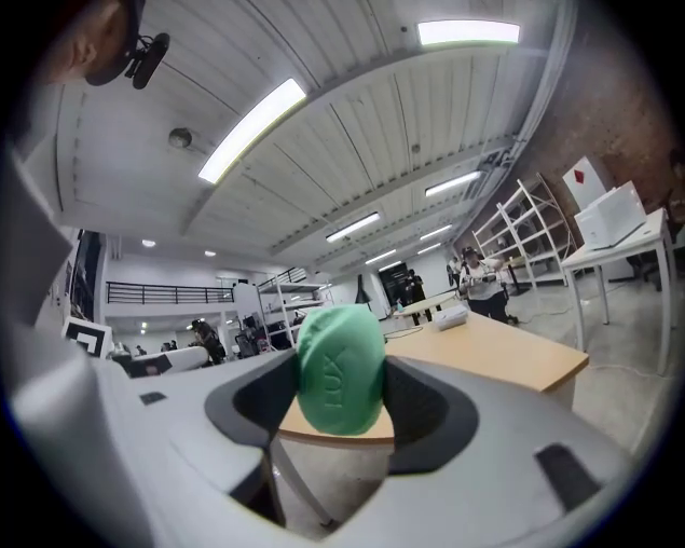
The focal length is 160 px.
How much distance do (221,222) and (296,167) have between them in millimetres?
1591

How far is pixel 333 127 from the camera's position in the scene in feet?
4.894

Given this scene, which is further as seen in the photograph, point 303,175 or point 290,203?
point 290,203

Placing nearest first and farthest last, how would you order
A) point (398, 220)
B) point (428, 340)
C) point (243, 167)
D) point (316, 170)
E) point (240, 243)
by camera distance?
point (428, 340)
point (243, 167)
point (316, 170)
point (240, 243)
point (398, 220)

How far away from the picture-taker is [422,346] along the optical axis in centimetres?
72.3

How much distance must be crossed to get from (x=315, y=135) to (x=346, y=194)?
4.329 feet

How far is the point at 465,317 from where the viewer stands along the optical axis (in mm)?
759

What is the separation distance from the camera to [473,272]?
192.1 centimetres

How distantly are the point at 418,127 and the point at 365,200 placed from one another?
149.6cm

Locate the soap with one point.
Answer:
(340, 369)

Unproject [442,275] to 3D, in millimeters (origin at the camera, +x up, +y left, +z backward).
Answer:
(-63, -3554, -5248)

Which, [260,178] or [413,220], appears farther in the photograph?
[413,220]

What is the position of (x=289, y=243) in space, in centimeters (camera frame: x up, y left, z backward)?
(69.3, 119.2, -353.4)

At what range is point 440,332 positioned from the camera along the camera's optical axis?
80.1 cm

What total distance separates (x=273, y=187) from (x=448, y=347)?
8.558ft

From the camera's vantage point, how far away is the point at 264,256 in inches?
141.41

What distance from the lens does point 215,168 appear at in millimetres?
1114

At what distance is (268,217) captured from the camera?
104.99 inches
